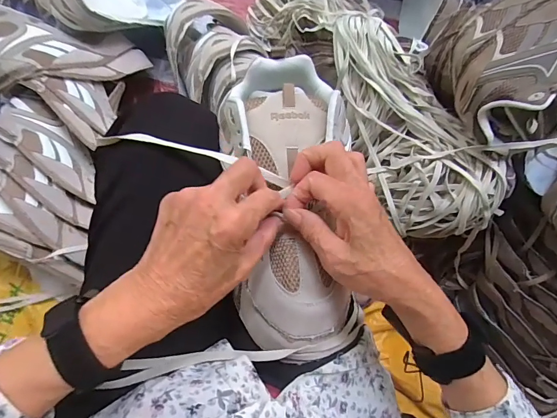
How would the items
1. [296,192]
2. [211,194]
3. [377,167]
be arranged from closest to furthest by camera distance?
[211,194] < [296,192] < [377,167]

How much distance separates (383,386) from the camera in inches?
14.41

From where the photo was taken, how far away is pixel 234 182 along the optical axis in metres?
0.271

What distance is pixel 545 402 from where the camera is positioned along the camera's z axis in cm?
63.7

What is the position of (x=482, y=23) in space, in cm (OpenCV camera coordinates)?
(27.9, -25.3, 48.3)

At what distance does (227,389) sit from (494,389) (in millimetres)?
204

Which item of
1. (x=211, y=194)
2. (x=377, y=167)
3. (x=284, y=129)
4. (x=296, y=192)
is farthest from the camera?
(x=377, y=167)

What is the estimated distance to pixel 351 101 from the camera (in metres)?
0.593

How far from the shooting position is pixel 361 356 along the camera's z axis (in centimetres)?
35.6

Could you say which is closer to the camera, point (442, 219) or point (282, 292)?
point (282, 292)

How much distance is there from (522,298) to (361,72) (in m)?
0.460

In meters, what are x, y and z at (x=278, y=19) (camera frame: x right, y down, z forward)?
(0.001, -0.403, 0.771)

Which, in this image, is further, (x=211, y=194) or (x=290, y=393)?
(x=290, y=393)

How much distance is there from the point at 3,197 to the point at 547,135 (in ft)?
2.633

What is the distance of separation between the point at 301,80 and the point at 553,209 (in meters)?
0.415

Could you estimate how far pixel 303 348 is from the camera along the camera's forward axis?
0.327 meters

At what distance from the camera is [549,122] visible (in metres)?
0.467

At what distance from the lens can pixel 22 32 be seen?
601 millimetres

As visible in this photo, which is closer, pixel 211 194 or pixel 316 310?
pixel 211 194

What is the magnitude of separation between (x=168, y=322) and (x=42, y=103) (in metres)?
0.524

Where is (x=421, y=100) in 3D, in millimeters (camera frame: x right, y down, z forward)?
(222, -169, 554)

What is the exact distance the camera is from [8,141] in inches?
22.76

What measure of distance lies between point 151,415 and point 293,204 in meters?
0.195
